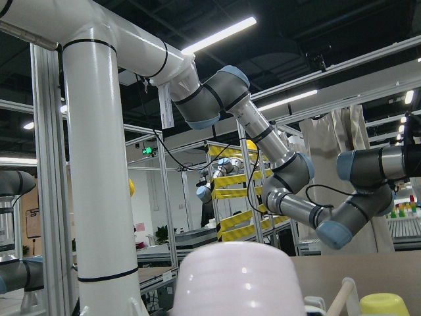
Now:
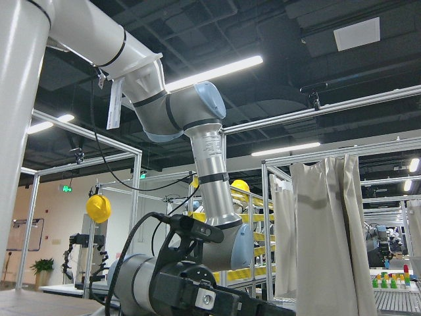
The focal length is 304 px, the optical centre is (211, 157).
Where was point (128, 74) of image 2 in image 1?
[172, 79]
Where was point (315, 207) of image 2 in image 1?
[327, 157]
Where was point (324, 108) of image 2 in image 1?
[330, 69]
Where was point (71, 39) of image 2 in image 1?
[128, 62]
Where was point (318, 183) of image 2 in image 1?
[327, 135]
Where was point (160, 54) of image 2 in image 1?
[192, 55]
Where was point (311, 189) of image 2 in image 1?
[321, 141]
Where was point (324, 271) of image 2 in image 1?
hidden
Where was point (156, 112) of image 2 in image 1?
[196, 106]
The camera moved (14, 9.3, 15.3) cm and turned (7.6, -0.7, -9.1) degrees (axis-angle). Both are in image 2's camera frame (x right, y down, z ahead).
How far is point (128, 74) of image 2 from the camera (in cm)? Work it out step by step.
In image 1: (172, 79)
Lens distortion: small
Corrected for the turn = (172, 79) rotated by (-7.6, 0.7, 9.1) degrees = (186, 116)
Disparity in x = 186 - 128 = 58 px
Pixels from centre = 186 - 211 = -25 px
Depth = (focal length · move right - pixels from centre · move ahead) / disparity = (304 · 14 - (-25) · 15.3) / 58 = (4256 - (-382.5)) / 58 = 4638.5 / 58 = 80.0 cm
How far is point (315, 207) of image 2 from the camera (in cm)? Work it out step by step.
In image 1: (327, 157)
Lens distortion: small
Corrected for the turn = (327, 157) rotated by (-7.6, 0.7, 9.1) degrees = (328, 217)
Disparity in x = 328 - 315 = 13 px
Pixels from centre = 328 - 211 = 117 px
Depth = (focal length · move right - pixels from centre · move ahead) / disparity = (304 · 14 - 117 · 15.3) / 13 = (4256 - 1790.1) / 13 = 2465.9 / 13 = 189.7 cm
